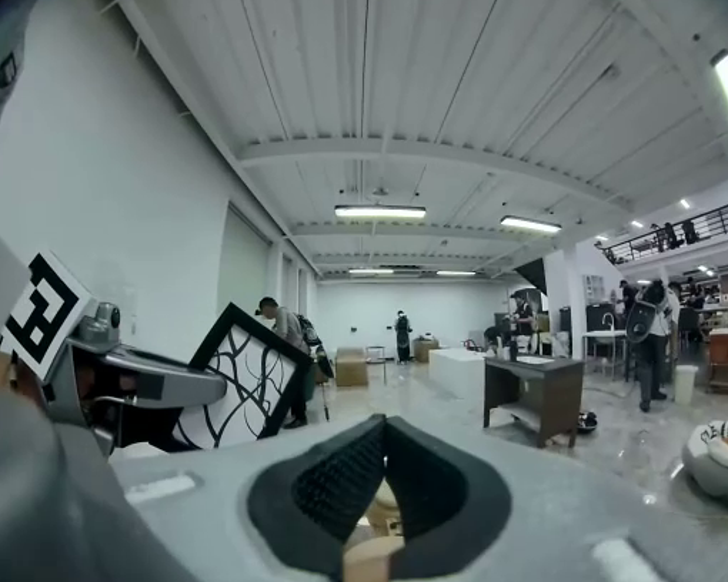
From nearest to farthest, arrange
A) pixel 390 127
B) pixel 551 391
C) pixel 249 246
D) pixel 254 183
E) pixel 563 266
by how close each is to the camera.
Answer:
pixel 551 391 < pixel 390 127 < pixel 254 183 < pixel 249 246 < pixel 563 266

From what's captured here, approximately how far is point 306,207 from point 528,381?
3.567 metres

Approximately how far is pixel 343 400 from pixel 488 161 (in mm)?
3616

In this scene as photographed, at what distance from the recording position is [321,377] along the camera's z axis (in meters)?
3.905

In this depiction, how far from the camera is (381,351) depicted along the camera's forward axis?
4322mm

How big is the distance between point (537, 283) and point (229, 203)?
6457 millimetres

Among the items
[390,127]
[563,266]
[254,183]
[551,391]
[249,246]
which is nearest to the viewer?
[551,391]

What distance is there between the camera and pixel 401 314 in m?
4.813

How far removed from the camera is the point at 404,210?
2.666 meters

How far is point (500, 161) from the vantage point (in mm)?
1895

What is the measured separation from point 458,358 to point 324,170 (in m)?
3.185

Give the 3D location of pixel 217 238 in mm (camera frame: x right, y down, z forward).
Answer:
(-1476, -537, 1971)

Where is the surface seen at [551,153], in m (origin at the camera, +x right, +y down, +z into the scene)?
(2.037, -1.599, 1.681)

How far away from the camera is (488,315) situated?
483.1cm

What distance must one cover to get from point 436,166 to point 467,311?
364.8 centimetres

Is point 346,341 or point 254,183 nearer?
point 254,183

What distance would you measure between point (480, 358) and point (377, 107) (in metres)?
3.289

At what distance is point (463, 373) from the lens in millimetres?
2740

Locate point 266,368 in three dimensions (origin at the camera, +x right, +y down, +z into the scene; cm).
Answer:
(-9.9, 7.6, 20.1)

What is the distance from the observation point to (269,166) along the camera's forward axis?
2.266 m

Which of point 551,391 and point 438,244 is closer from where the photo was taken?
point 551,391

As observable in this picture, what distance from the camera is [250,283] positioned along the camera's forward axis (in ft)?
9.569

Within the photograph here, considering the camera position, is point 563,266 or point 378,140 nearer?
point 378,140
